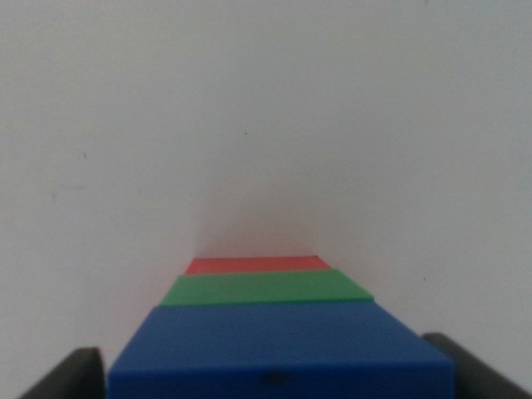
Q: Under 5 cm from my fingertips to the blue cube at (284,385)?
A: yes
